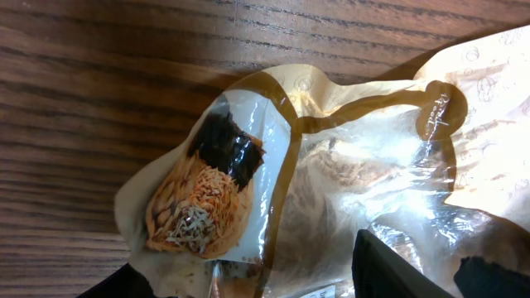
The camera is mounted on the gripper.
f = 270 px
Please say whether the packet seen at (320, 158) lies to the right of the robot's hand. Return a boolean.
true
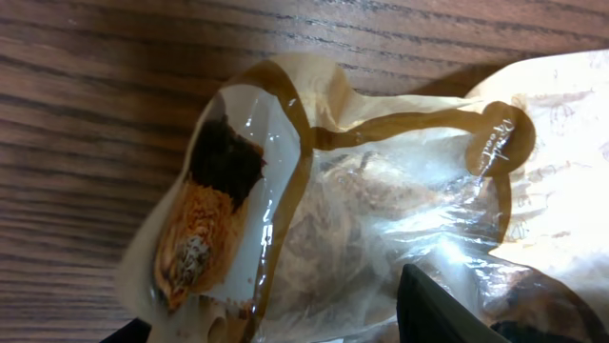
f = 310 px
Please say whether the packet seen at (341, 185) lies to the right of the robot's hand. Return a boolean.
true
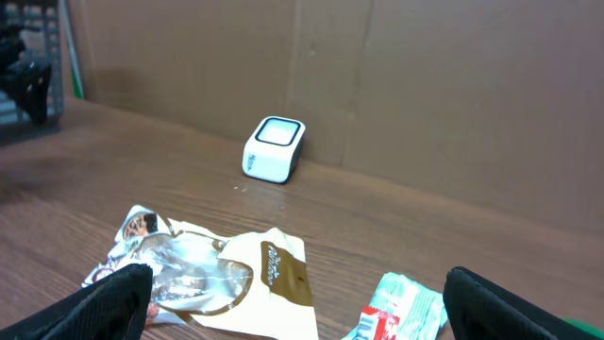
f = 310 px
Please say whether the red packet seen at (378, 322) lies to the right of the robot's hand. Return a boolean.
true
